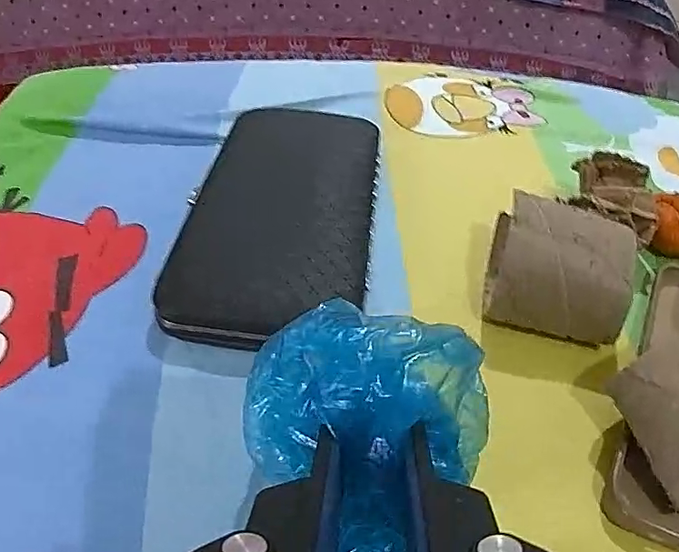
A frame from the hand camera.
Input: Is the camera more than 12 centimetres away from the spot at <66, 314>? (yes/no)
Output: Yes.
Input: Is the camera more than 23 centimetres away from the spot at <427, 451>? (yes/no)
Output: No.
Input: Is the camera more than 8 centimetres away from the spot at <623, 435>? (yes/no)
Output: Yes.
Input: Is the camera more than 30 centimetres away from the spot at <117, 383>? (yes/no)
Output: No.
